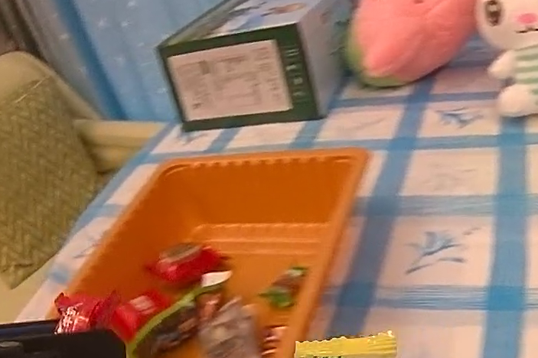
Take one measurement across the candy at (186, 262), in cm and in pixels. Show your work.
Physical span ≈ 5.3 cm
Opposite edges: (159, 278), (212, 249)
Span in pixels = sqrt((212 - 159)^2 + (278 - 249)^2) = 60 px
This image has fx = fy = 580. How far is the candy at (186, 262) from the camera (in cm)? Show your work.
Distance = focal length * physical span / span in pixels = 580 * 5.3 / 60 = 51.2 cm
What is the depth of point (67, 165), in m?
1.273
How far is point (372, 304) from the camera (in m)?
0.437
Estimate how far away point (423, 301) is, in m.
0.428
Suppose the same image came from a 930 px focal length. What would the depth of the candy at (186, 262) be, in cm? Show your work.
Distance = focal length * physical span / span in pixels = 930 * 5.3 / 60 = 82.2 cm
